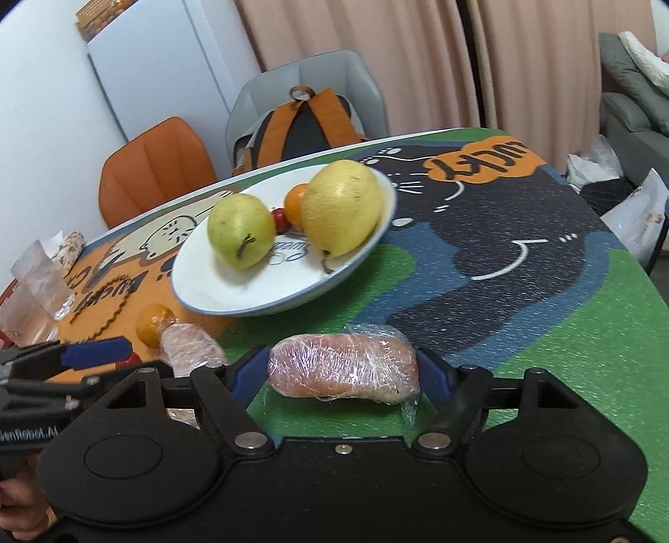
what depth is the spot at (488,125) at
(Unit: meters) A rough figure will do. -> That's 1.33 meters.
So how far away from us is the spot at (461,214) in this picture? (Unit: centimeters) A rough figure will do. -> 26 centimeters from the camera.
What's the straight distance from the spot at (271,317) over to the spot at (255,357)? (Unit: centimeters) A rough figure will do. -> About 11 centimeters apart.
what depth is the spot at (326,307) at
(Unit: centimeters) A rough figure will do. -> I'd estimate 22 centimeters.
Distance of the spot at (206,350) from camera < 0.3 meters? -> Yes
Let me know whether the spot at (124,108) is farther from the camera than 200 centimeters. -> No
